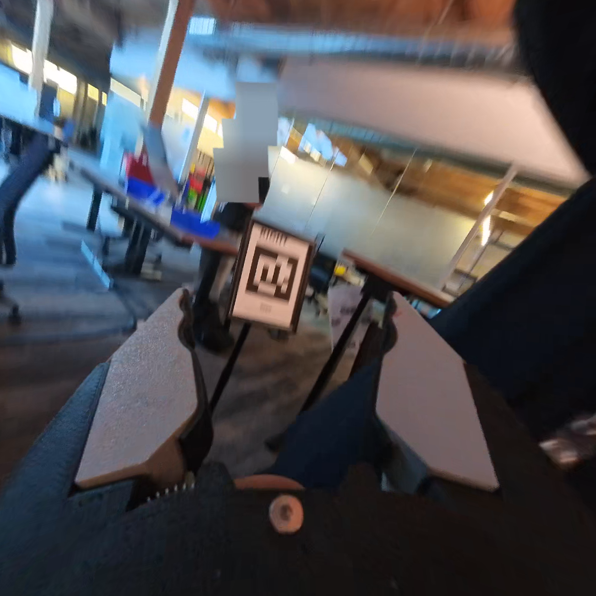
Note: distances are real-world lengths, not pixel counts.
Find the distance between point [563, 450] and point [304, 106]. ~4.73 meters
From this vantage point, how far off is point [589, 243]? ~0.23 meters
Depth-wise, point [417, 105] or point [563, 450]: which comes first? Point [563, 450]
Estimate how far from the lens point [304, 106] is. ~4.08 meters
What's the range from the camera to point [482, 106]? ~2.91 meters
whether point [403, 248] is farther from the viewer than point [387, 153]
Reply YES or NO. NO
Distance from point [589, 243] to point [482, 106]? ~3.56 meters
